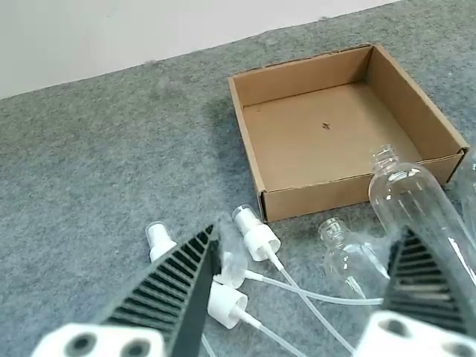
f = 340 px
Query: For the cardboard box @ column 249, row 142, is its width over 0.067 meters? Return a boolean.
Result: True
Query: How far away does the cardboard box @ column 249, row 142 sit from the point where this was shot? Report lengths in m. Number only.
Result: 0.27
